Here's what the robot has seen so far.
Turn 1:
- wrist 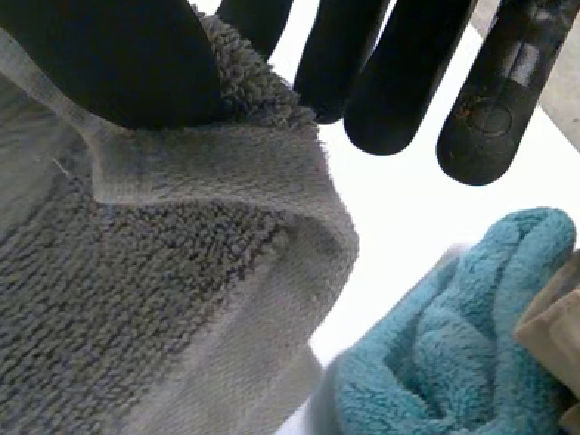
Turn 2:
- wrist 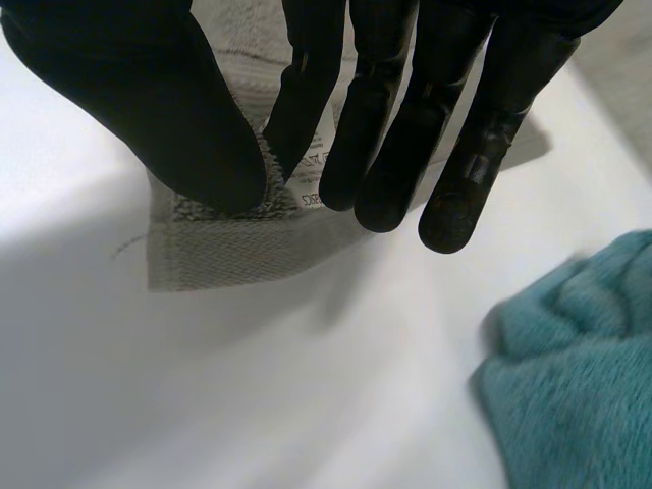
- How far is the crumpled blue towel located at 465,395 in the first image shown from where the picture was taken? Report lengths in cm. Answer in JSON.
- {"estimate_cm": 17.6}
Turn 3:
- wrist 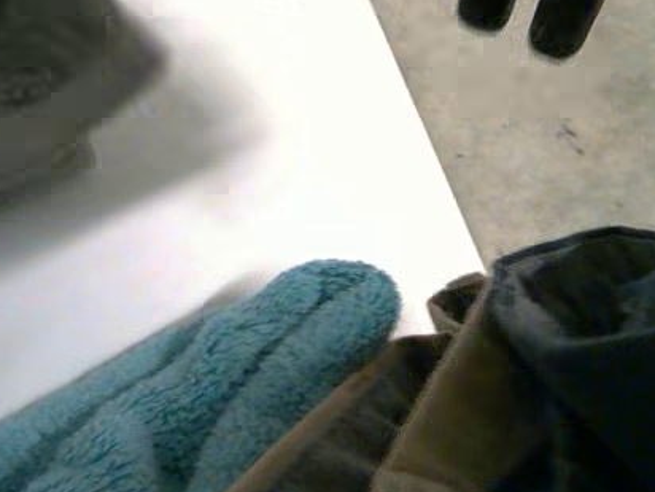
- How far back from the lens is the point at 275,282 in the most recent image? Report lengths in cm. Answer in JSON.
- {"estimate_cm": 19.1}
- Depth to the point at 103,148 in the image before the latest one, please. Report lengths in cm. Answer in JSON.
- {"estimate_cm": 16.7}
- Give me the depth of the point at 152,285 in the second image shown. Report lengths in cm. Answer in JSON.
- {"estimate_cm": 15.5}
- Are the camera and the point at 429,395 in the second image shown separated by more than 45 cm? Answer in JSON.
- {"estimate": false}
